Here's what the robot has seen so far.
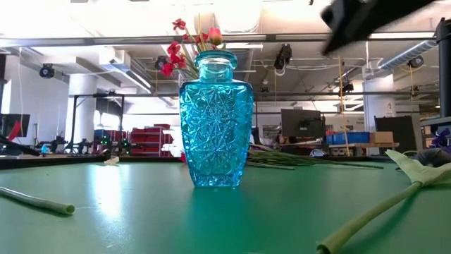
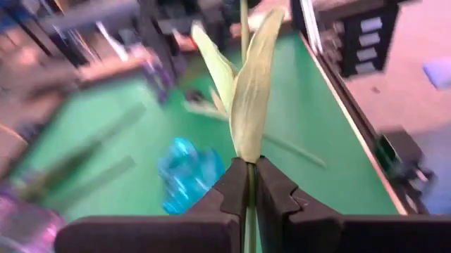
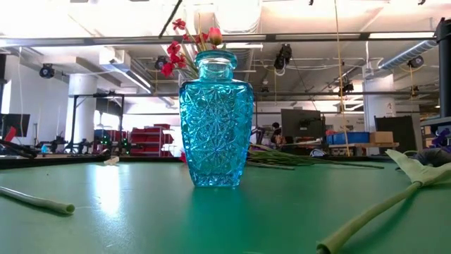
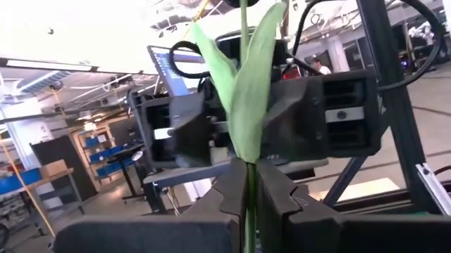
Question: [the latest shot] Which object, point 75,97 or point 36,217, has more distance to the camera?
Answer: point 75,97

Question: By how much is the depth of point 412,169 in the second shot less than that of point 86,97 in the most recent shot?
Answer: 4.612 m

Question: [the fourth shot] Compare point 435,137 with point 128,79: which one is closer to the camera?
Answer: point 435,137

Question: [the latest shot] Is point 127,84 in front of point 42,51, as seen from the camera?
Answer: no

